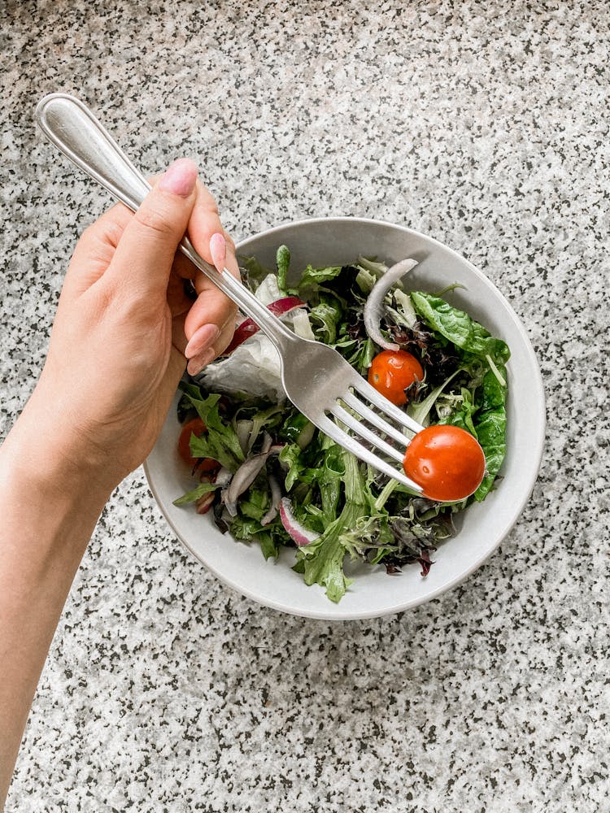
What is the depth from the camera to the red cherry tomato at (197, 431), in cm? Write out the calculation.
Edges: (188, 420), (206, 472)
Physical span parallel to the image plane ≈ 2.3 cm
Apparent span = √((206 - 188)² + (472 - 420)²) = 55 px
Focal length ≈ 900 px
Distance = focal length · physical span / apparent span = 900 · 2.3 / 55 = 37.6 cm
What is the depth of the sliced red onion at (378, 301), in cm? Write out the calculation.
Edges: (405, 259), (384, 350)
Physical span parallel to the image plane ≈ 3.8 cm
Apparent span = √((405 - 384)² + (350 - 259)²) = 93 px
Distance = focal length · physical span / apparent span = 900 · 3.8 / 93 = 36.8 cm
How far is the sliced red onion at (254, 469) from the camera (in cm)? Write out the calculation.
Edges: (271, 440), (225, 508)
Physical span parallel to the image plane ≈ 3.3 cm
Apparent span = √((271 - 225)² + (508 - 440)²) = 82 px
Distance = focal length · physical span / apparent span = 900 · 3.3 / 82 = 36.2 cm
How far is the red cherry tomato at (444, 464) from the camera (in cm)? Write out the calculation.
Edges: (403, 464), (485, 464)
Physical span parallel to the image plane ≈ 3.1 cm
Apparent span = 485 - 403 = 82 px
Distance = focal length · physical span / apparent span = 900 · 3.1 / 82 = 34.0 cm
